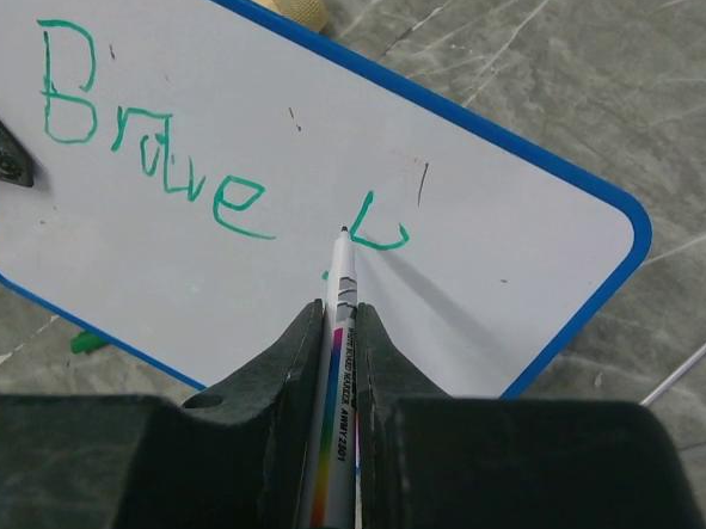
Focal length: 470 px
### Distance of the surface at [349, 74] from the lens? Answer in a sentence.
The image puts the surface at [349, 74] at a depth of 17.7 cm.

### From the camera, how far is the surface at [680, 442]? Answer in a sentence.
The range from the camera to the surface at [680, 442] is 25.8 cm.

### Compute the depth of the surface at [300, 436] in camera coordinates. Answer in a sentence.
In this image, the depth of the surface at [300, 436] is roughly 8.7 cm.

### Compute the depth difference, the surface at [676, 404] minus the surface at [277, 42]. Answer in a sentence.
The range offset of the surface at [676, 404] beyond the surface at [277, 42] is 8.3 cm.

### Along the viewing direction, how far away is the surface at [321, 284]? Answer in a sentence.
The camera sees the surface at [321, 284] at a depth of 22.4 cm.

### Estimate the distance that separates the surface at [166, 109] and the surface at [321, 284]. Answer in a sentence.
The distance separating the surface at [166, 109] and the surface at [321, 284] is roughly 10.4 cm.

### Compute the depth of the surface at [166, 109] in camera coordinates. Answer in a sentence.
From the viewpoint of this photo, the surface at [166, 109] is 20.2 cm away.

